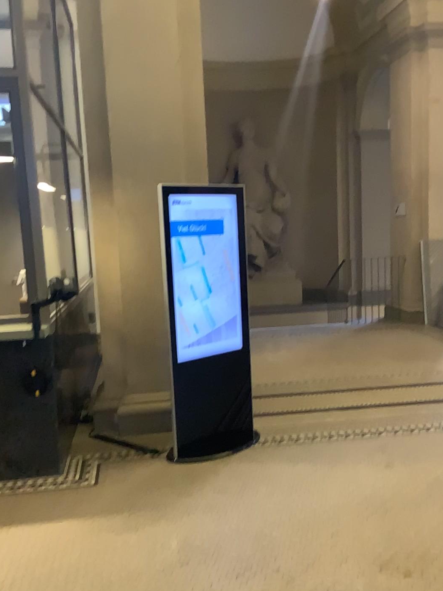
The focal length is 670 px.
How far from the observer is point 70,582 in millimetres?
2952

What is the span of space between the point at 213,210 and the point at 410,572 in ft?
8.86

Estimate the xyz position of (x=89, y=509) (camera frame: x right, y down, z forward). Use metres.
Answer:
(-0.73, 1.19, 3.74)

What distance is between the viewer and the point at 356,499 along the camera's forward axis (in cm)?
366

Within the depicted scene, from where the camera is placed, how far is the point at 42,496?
3.95 m

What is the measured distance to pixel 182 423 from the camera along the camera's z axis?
14.5 feet

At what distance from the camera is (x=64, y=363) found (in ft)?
14.3

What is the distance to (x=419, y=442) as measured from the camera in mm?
4543

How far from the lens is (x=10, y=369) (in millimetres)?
4251

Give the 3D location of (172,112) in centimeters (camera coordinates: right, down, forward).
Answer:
(-36, -136, 504)

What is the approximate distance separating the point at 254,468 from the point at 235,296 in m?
1.28

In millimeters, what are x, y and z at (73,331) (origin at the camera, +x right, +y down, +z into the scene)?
(-948, 231, 4348)

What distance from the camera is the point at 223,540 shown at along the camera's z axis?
3.26m

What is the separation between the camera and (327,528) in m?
3.33
